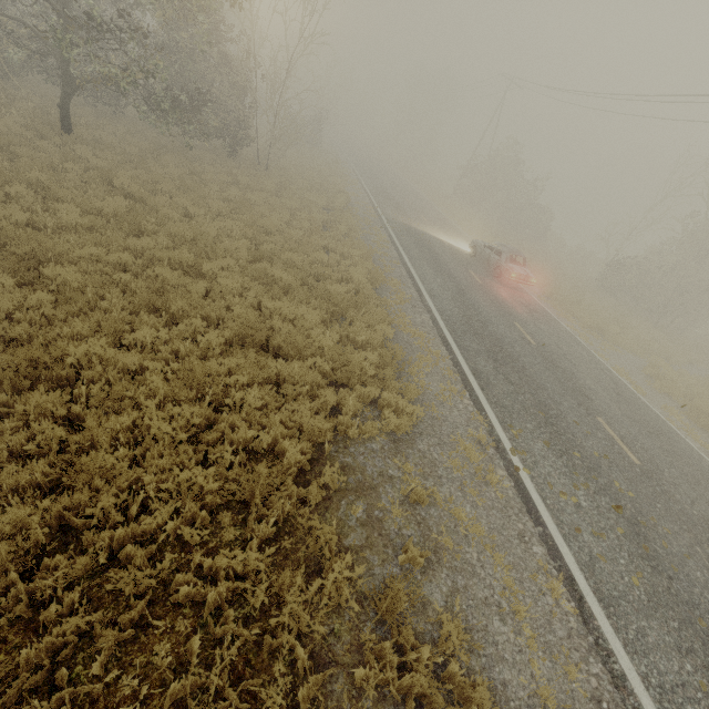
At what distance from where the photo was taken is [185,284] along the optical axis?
8.42 meters

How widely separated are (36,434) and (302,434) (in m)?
3.61

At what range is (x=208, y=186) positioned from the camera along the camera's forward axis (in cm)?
1464

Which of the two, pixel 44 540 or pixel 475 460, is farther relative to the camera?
pixel 475 460

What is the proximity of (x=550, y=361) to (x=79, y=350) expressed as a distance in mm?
12246

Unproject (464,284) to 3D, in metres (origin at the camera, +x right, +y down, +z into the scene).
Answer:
(4.80, -3.06, 15.44)

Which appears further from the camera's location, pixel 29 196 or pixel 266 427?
pixel 29 196

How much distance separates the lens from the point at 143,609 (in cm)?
366

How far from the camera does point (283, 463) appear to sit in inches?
209

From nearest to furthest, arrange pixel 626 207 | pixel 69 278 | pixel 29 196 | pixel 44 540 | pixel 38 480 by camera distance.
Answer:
pixel 44 540 < pixel 38 480 < pixel 69 278 < pixel 29 196 < pixel 626 207

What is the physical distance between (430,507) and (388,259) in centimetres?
1182

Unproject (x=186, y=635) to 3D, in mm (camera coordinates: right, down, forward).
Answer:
(-1747, 2923, 3689)

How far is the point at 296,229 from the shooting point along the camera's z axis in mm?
14023

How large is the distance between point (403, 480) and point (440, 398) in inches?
111

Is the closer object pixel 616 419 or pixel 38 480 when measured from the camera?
pixel 38 480

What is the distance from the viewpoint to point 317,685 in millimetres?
3621

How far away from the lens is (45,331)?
593 cm

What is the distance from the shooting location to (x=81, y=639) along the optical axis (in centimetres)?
341

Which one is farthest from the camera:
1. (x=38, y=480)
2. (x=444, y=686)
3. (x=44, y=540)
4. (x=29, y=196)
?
(x=29, y=196)

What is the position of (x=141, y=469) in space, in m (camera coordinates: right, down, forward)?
(-2.80, 1.50, 4.65)

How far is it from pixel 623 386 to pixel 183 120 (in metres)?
20.6

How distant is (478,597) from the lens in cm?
482
